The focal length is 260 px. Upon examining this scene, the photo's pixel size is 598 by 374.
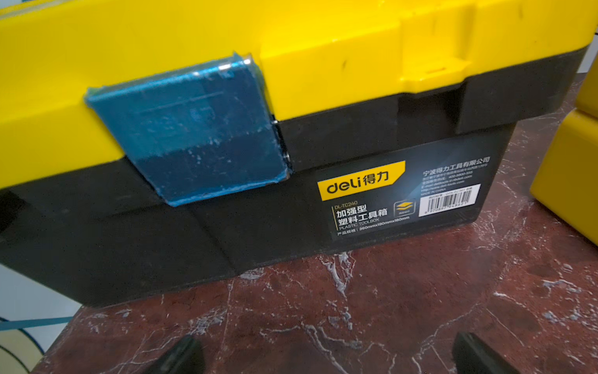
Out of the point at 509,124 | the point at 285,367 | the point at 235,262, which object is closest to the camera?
the point at 509,124

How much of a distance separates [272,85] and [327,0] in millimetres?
36

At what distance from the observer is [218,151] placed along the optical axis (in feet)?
0.401

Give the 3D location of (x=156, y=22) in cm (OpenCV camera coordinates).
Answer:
(-5.1, -5.6, 10.4)

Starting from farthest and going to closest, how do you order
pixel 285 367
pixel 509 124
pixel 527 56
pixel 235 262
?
pixel 235 262, pixel 285 367, pixel 509 124, pixel 527 56

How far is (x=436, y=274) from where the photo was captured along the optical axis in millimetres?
182

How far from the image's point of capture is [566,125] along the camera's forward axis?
0.511ft

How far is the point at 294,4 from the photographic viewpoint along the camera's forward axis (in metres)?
0.101

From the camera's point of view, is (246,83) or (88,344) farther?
(88,344)

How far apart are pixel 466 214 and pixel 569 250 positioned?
0.243ft

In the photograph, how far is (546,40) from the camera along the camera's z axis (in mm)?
97

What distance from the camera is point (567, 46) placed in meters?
0.099

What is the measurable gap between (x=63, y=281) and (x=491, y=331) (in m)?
0.286

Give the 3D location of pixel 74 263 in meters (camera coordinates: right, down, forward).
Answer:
(-0.142, 0.046, 0.183)

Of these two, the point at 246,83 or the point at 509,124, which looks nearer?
the point at 246,83

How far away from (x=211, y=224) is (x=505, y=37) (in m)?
0.172

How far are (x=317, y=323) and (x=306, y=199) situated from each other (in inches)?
3.34

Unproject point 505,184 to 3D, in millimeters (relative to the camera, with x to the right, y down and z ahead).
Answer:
(188, -2, 219)

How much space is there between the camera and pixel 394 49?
0.100 metres

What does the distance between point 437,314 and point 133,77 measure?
204 mm

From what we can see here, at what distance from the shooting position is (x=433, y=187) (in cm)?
16.4

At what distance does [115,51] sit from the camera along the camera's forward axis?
10.8cm
